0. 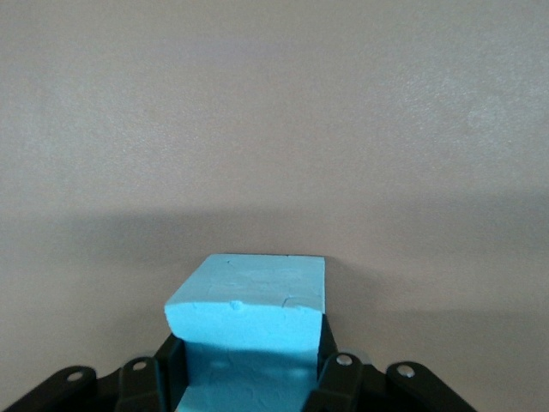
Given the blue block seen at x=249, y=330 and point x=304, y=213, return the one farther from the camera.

For the blue block seen at x=249, y=330 versus point x=304, y=213, the deeper object is point x=304, y=213.

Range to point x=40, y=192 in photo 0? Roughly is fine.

From the lens, point x=40, y=192 in photo 0 is about 0.20 m away.

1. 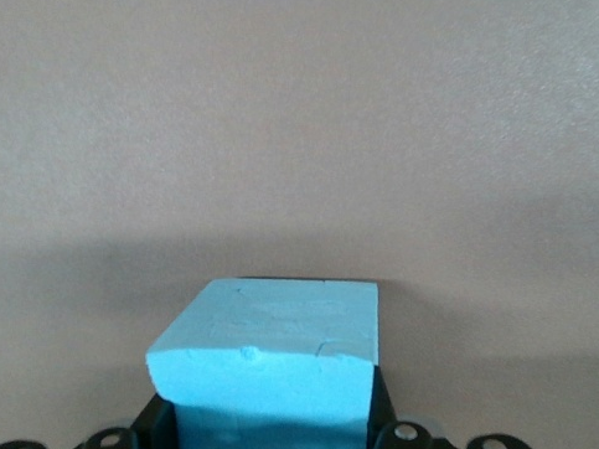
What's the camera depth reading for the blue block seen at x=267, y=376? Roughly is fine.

The range from the camera to the blue block seen at x=267, y=376 is 0.12 m.

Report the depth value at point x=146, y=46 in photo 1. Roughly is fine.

The camera's distance to point x=146, y=46 in photo 1 comes out to 0.19 m.

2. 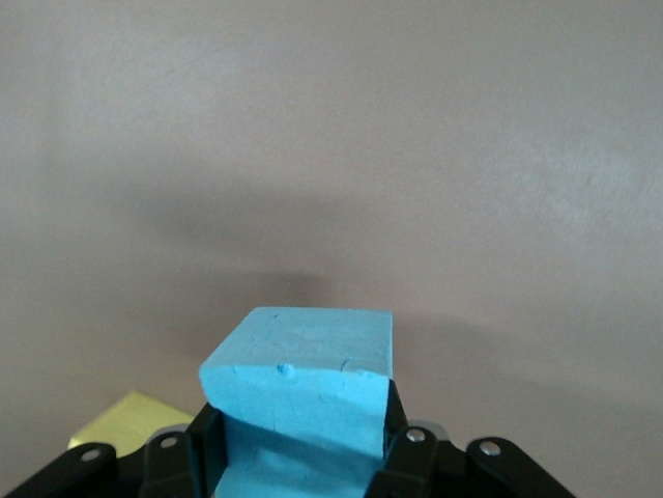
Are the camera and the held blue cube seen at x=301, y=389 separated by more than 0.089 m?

Yes.

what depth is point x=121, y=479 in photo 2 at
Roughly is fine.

The distance between the lens and point x=121, y=479 in photo 2 is 0.10 m.

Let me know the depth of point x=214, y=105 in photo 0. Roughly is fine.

Measured from the camera, point x=214, y=105 in photo 0 is 0.18 m away.

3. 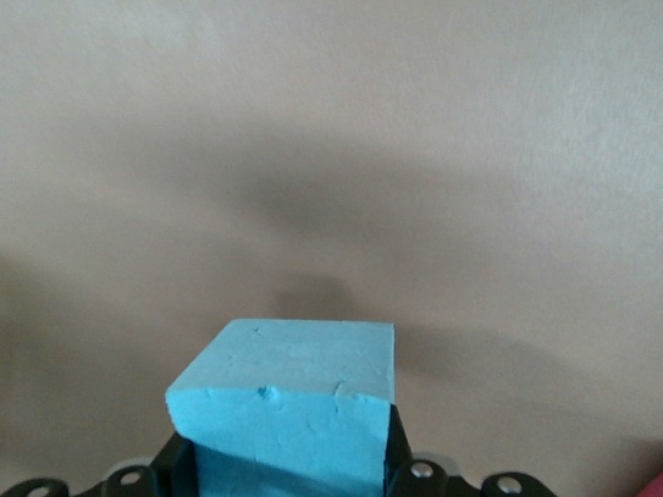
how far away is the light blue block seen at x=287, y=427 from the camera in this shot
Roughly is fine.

From the viewpoint of this photo, the light blue block seen at x=287, y=427 is 0.12 m away.

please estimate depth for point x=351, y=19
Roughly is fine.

As far as I can tell, point x=351, y=19 is 0.22 m from the camera.

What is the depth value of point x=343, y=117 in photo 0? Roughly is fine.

In camera coordinates, point x=343, y=117 in photo 0 has a depth of 0.17 m.

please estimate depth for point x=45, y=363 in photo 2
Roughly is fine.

The distance from the camera to point x=45, y=363 in photo 2 is 0.30 m.

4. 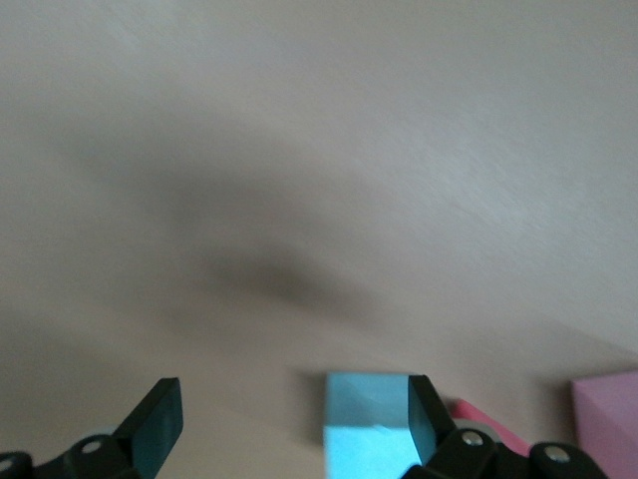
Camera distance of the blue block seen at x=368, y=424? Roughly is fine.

The z-distance from the camera to the blue block seen at x=368, y=424 is 0.20 m.

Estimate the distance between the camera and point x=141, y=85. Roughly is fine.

The range from the camera to point x=141, y=85 is 0.23 m.

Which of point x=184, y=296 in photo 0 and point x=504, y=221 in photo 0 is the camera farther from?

For point x=184, y=296 in photo 0 versus point x=504, y=221 in photo 0, the deeper object is point x=504, y=221 in photo 0.

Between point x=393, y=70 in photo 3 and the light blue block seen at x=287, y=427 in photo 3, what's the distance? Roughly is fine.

The distance separating point x=393, y=70 in photo 3 and the light blue block seen at x=287, y=427 in photo 3 is roughly 0.16 m.

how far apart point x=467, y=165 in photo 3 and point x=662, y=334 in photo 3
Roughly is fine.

The 3D distance between point x=467, y=165 in photo 3 and point x=662, y=334 in photo 3 comes to 0.11 m.

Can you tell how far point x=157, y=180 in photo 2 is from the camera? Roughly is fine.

The depth at point x=157, y=180 in photo 2 is 0.26 m.

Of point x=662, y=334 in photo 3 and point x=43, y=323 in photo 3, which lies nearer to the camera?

Comparing how far point x=662, y=334 in photo 3 and point x=43, y=323 in photo 3 are from the camera, the nearer is point x=662, y=334 in photo 3.

